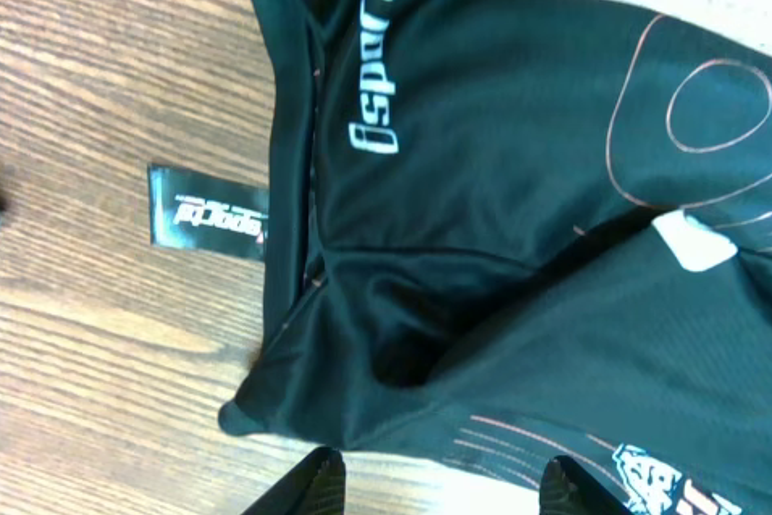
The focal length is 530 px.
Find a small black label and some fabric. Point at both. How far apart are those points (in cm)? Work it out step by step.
Small black label: pixel (209, 210), depth ~ 19.0 cm
Fabric: pixel (506, 330), depth ~ 17.9 cm
Offset in the image plane ~ 11.5 cm
Depth offset = 19.0 - 17.9 = 1.1 cm
Straight-line distance = sqrt(offset in the image plane**2 + depth offset**2) = sqrt(11.5**2 + 1.1**2) = 11.6 cm
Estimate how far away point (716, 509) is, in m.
0.216
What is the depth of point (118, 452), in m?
0.263
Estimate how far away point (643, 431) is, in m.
0.195
